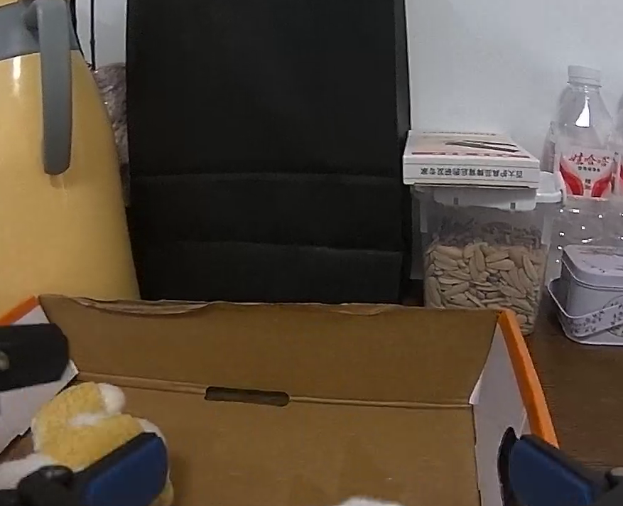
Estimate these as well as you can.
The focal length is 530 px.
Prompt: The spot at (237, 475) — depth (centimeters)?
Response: about 27.1 cm

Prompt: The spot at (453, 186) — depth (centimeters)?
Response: about 36.1 cm

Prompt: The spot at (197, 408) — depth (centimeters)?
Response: about 33.3 cm

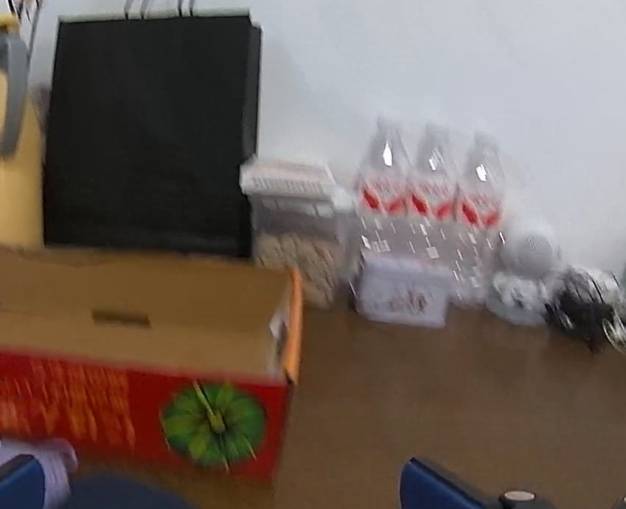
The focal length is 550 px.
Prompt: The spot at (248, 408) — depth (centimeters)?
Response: about 28.2 cm

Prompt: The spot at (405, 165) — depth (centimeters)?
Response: about 68.7 cm

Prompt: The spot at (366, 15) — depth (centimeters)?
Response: about 66.9 cm

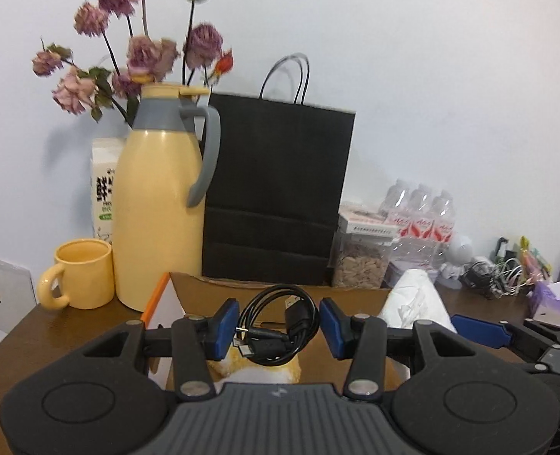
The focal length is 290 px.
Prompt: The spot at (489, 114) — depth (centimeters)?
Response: about 56.3 cm

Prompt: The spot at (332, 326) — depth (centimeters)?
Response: about 11.3 cm

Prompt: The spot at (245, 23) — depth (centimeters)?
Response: about 48.9 cm

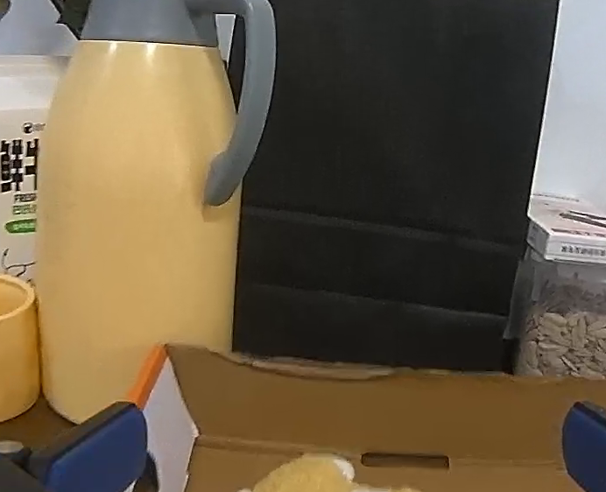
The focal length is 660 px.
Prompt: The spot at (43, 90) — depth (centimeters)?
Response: about 46.1 cm

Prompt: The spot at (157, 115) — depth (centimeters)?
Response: about 36.8 cm

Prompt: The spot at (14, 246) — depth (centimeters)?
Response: about 47.0 cm

